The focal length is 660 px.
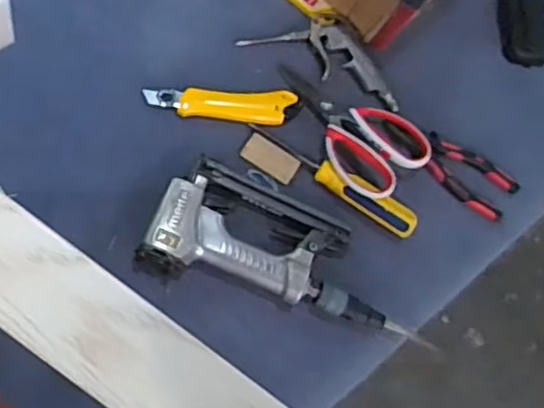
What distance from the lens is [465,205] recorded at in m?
0.815

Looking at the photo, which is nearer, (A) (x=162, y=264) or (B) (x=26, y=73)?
(A) (x=162, y=264)

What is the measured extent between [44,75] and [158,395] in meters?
0.610

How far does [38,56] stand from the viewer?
754mm

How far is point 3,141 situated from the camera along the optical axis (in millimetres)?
732

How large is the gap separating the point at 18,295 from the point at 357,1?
0.675 meters

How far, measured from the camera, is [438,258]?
0.815 m

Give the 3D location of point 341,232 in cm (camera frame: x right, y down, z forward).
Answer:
(7.0, 3.0, 76.4)

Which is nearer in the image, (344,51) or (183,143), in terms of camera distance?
(183,143)

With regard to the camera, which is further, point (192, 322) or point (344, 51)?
point (344, 51)

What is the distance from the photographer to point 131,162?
2.416 ft

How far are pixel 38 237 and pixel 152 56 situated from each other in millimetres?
575

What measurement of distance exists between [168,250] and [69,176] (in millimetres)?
160

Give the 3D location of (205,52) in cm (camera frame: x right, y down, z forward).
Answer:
(-8.1, -18.3, 78.9)

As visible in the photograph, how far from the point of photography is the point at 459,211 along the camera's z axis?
0.814 m

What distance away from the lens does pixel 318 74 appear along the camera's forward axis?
2.632ft

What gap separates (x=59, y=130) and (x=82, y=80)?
6.8 cm

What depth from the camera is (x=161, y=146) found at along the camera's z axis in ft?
2.428

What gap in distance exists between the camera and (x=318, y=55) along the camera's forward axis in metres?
0.809

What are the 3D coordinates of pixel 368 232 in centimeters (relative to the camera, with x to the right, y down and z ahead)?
(9.8, 3.0, 77.0)

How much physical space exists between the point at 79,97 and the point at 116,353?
57.8 cm
